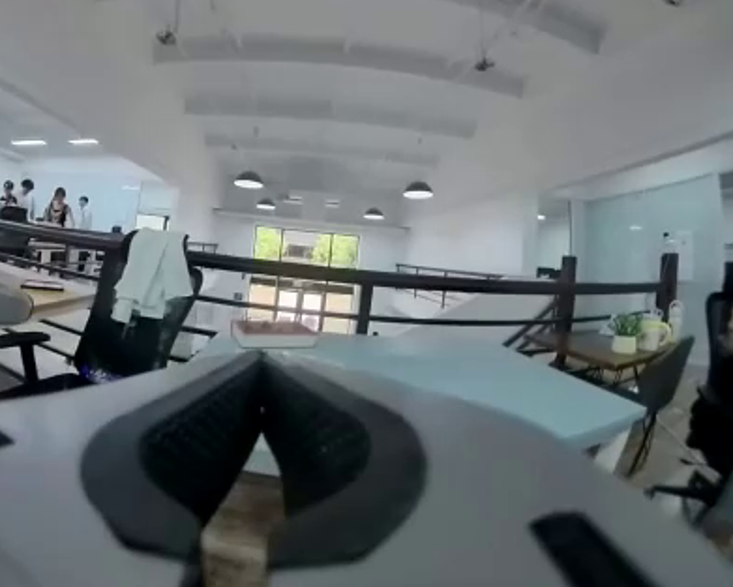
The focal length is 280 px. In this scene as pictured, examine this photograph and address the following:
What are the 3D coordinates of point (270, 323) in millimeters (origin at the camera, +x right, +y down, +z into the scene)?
(-344, 121, 1026)

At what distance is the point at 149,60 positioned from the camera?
2.186m

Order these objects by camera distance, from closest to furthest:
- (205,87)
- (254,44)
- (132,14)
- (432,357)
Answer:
(432,357), (132,14), (254,44), (205,87)

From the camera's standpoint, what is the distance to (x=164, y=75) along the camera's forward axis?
8.658 ft

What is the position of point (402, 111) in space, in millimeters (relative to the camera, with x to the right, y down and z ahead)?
(841, -3244, 4662)

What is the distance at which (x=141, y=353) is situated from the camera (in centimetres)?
91.3

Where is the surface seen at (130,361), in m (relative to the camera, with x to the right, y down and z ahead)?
(-0.897, 0.331, 0.895)

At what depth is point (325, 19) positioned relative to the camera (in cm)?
234.2

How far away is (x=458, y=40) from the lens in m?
2.825

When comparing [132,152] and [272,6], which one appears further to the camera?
[132,152]

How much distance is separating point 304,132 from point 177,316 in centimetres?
509.3

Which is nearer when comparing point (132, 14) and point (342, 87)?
point (132, 14)

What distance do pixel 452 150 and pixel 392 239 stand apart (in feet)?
7.766

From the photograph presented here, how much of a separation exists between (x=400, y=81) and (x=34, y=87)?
15.357ft

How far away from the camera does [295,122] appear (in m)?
4.547

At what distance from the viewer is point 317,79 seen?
3.480m

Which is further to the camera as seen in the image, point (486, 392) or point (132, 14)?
point (132, 14)

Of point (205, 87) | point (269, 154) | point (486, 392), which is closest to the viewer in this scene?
point (486, 392)

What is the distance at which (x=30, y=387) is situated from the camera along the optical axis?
58.2 cm

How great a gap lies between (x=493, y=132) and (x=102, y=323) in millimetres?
6213

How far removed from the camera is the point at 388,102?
4.309m

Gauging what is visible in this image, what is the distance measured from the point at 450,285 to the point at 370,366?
2.675 ft

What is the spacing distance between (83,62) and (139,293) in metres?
2.939
